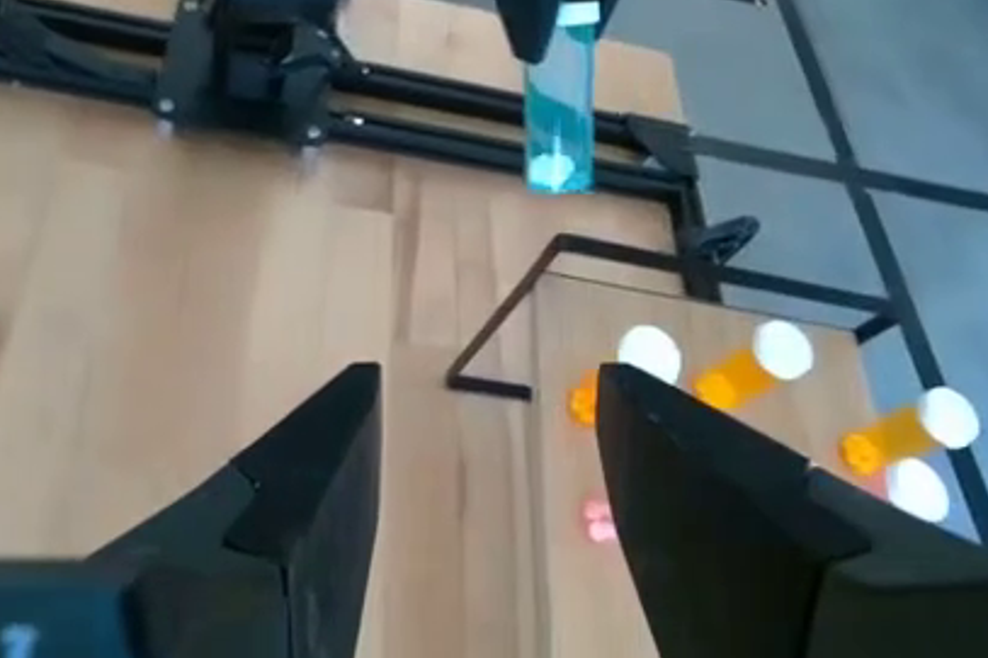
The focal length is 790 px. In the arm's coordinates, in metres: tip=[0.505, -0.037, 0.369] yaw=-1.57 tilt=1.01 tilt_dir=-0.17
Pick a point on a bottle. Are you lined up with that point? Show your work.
Bottle: pixel (559, 115)
Spot straight below the gripper: below the picture
Offset right in the picture ≈ 0.063 m
Offset up in the picture ≈ 0.148 m
Picture right, in the arm's axes = (cos(yaw), sin(yaw)) = (cos(-1.57), sin(-1.57)) = (0.001, -1.000)
Picture up, in the arm's axes = (-sin(yaw), cos(yaw)) = (1.000, 0.001)
Move = offset right × picture right + offset up × picture up = 0.063 × (0.001, -1.000) + 0.148 × (1.000, 0.001) = (0.148, -0.063) m
Target = tip + move = (0.505, -0.037) + (0.148, -0.063) = (0.653, -0.100) m
Length of the move = √(0.148² + (-0.063)²) = 0.161 m
Lined up (within 0.02 m)? 0.161 ≥ 0.02, so no
